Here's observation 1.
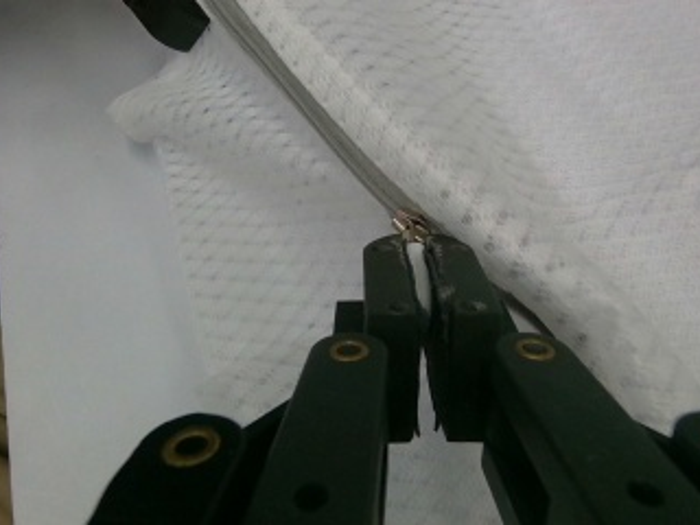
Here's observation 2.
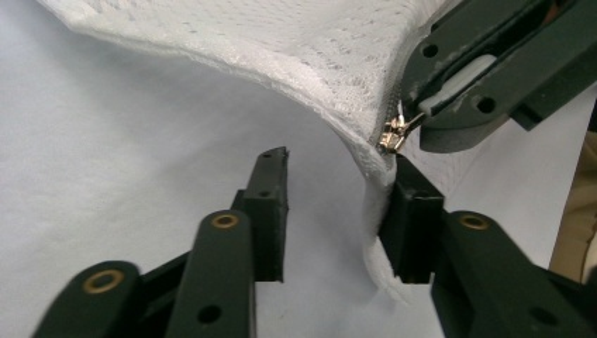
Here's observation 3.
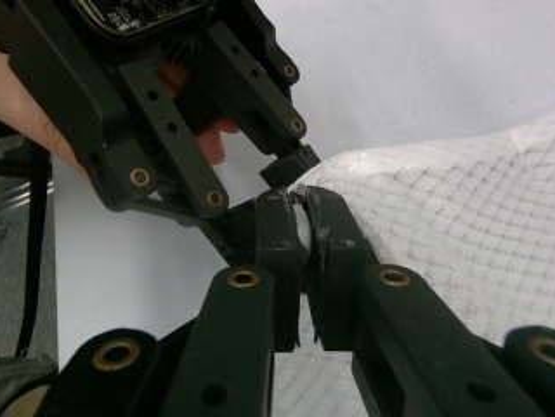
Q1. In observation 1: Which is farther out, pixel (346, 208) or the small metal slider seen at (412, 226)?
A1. Between pixel (346, 208) and the small metal slider seen at (412, 226), the one lying at greater depth is pixel (346, 208).

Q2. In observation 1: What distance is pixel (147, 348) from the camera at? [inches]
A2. From where the picture was taken, pixel (147, 348) is about 6.5 inches away.

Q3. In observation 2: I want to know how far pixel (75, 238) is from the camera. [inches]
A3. Pixel (75, 238) sits 3.8 inches from the camera.

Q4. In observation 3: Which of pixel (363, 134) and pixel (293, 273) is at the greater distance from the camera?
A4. Of pixel (363, 134) and pixel (293, 273), the camera is farther from pixel (363, 134).

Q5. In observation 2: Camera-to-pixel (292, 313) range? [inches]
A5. From the lens, pixel (292, 313) is about 4.4 inches away.

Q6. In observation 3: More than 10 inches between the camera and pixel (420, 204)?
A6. nope

